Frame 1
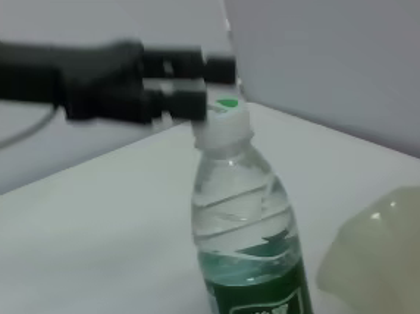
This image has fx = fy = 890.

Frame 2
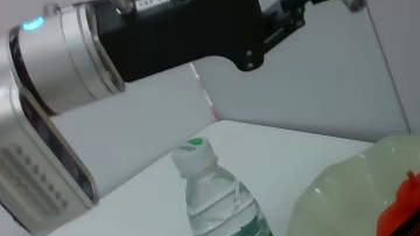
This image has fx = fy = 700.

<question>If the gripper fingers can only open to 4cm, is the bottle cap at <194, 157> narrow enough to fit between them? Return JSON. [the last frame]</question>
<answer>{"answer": true}</answer>
